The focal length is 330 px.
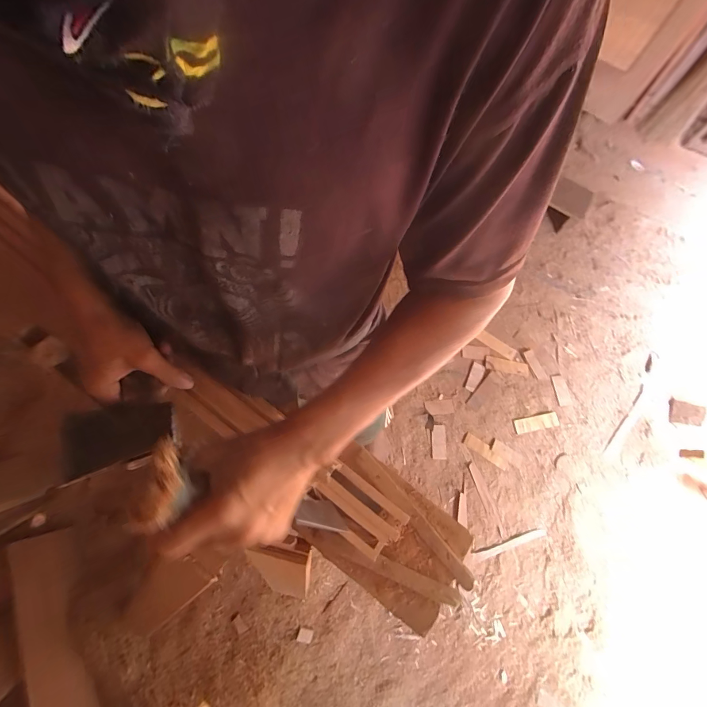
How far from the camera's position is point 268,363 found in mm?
336

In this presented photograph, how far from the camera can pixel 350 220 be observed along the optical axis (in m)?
0.195

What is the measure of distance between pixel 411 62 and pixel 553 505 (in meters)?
1.467

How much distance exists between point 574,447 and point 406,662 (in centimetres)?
94.9

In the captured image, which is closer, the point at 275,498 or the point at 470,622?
the point at 275,498

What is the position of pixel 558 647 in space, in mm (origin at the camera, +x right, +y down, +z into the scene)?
(637, 916, 1034)

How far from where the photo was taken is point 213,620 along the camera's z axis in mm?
902

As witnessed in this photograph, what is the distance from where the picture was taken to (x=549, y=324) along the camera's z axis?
1507mm

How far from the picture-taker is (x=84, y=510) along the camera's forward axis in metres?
0.970

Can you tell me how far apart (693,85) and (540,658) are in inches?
106.60

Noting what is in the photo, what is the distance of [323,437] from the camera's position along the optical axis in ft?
0.968

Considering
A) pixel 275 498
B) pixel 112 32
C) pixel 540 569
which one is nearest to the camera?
pixel 112 32

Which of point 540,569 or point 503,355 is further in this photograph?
point 503,355

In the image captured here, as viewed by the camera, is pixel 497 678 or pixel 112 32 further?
pixel 497 678

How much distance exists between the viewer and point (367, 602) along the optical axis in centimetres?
103.4

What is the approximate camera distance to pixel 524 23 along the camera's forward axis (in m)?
0.131

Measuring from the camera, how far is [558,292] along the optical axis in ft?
5.172

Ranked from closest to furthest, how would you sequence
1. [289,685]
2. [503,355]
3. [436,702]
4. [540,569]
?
1. [289,685]
2. [436,702]
3. [540,569]
4. [503,355]

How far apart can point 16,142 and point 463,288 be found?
0.942 ft

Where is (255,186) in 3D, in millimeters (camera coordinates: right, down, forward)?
(-48, -82, 163)

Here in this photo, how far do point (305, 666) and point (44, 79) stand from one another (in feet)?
4.085

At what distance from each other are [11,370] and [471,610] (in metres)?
1.781

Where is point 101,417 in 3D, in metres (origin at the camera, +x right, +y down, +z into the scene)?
(-0.269, 0.069, 0.355)
